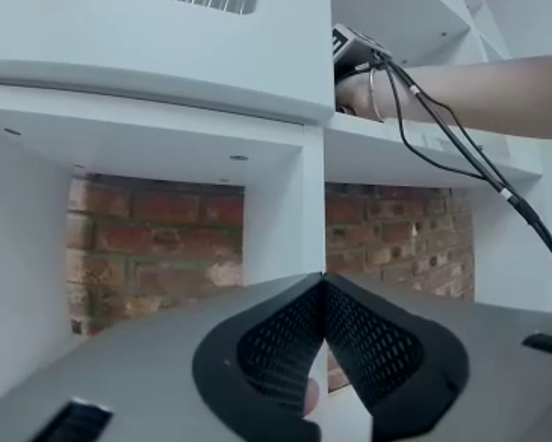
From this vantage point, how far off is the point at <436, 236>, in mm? Roughly 633 mm
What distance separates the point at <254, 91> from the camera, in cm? Roughly 11.3 cm
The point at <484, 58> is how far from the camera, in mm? Roughly 258 mm
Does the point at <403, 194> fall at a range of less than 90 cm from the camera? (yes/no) Yes
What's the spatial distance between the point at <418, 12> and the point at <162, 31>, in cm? Roughly 46.6 cm
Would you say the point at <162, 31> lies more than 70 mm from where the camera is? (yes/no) Yes
